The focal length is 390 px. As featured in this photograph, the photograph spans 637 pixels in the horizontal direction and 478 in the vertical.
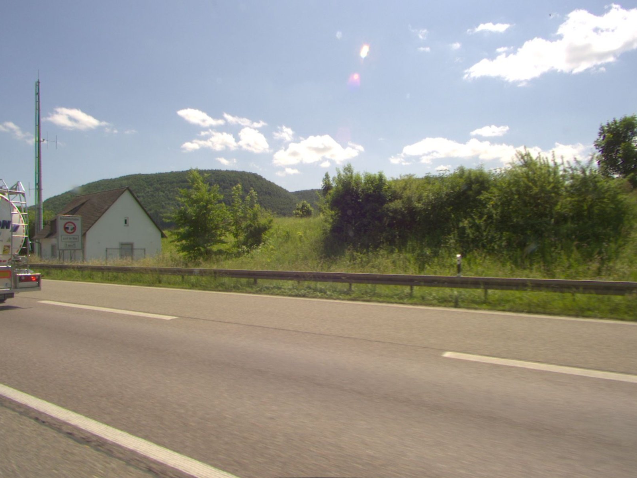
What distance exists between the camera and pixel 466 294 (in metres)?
10.8

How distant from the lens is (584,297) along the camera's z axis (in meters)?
9.21

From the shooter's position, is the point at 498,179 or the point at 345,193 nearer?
the point at 498,179

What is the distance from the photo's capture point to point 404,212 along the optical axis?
1728 cm

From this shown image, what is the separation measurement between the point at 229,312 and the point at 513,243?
10.5 m

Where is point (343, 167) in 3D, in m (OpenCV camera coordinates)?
(1.21, -3.34, 19.12)

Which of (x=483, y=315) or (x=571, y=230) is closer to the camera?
(x=483, y=315)

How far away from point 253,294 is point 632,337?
1012cm

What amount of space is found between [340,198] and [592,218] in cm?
1019

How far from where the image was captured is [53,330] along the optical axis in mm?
7370

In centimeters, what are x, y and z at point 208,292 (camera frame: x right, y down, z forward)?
(-411, 189, 1445)

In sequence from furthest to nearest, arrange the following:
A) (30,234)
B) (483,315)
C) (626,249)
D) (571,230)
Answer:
(571,230)
(626,249)
(30,234)
(483,315)

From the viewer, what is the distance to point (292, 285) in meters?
13.6

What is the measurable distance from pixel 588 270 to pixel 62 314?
583 inches

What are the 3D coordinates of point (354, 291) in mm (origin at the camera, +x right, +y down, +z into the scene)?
(1119, 1579, 12189)

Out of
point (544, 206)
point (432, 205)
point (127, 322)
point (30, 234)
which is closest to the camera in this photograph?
point (127, 322)

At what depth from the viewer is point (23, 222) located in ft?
34.8

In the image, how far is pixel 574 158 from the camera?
13470mm

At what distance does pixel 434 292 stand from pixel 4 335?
9.90 meters

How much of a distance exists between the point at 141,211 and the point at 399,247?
27627mm

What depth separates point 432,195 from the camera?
56.0ft

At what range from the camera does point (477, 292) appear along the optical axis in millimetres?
10465
